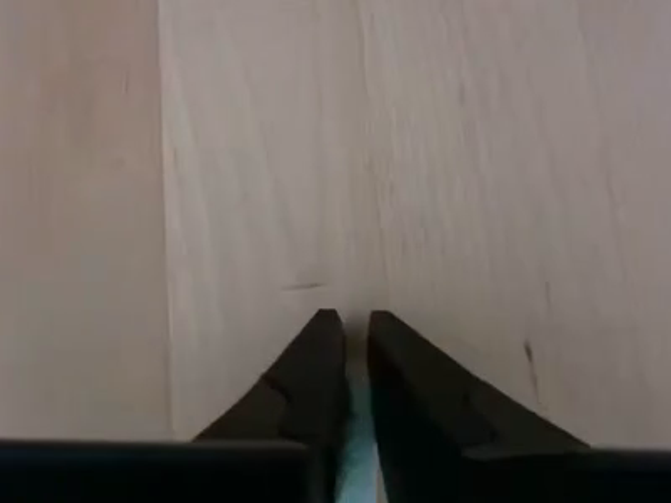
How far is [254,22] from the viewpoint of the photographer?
0.367 feet

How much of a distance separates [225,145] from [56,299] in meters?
0.048

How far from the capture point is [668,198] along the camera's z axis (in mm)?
102

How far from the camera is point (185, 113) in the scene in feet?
0.364

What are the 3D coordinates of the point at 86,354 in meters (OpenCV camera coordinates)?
(-0.051, 0.021, 0.108)

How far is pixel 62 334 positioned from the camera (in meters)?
0.108

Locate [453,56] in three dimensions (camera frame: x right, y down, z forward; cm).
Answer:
(2.3, -3.9, 10.8)

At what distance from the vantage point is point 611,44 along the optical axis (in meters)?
0.106

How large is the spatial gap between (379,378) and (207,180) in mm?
52

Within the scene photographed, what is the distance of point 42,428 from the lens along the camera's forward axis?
0.107 m

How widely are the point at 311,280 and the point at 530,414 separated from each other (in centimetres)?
5.0

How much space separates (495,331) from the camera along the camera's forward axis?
102 millimetres

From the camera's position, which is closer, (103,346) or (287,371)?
(287,371)

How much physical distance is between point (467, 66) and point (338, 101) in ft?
0.086

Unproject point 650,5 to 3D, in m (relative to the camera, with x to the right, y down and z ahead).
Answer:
(0.060, -0.047, 0.106)

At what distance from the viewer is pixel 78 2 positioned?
0.116 metres

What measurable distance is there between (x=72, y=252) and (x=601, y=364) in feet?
0.343

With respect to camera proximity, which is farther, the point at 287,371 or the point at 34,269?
the point at 34,269

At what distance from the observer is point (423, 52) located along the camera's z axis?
0.356ft

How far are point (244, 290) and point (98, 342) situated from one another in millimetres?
32

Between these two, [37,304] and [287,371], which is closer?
[287,371]
